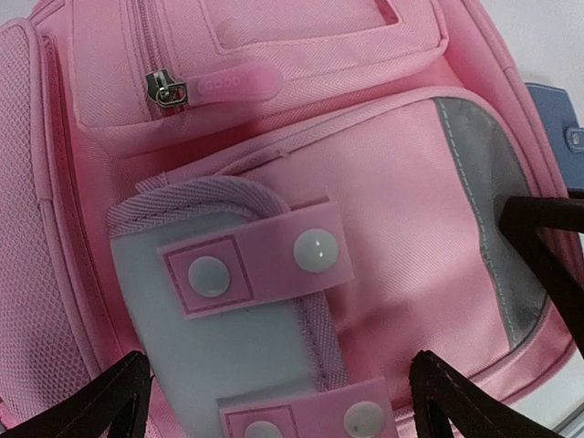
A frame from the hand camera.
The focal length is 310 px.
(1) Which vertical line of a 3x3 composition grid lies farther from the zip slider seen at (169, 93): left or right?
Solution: right
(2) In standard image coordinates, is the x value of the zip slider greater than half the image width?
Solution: no
